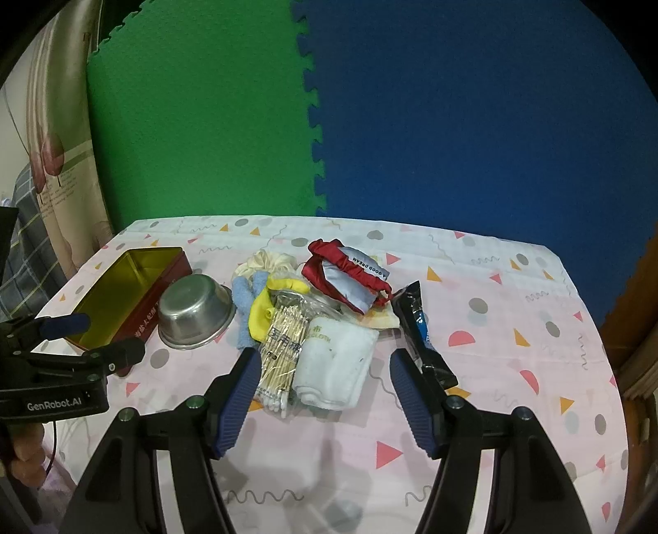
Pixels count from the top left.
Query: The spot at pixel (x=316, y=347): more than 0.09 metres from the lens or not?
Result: yes
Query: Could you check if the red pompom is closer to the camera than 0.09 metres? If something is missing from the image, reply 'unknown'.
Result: unknown
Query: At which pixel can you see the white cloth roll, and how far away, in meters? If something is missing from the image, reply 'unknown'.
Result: (x=337, y=366), 0.206 metres
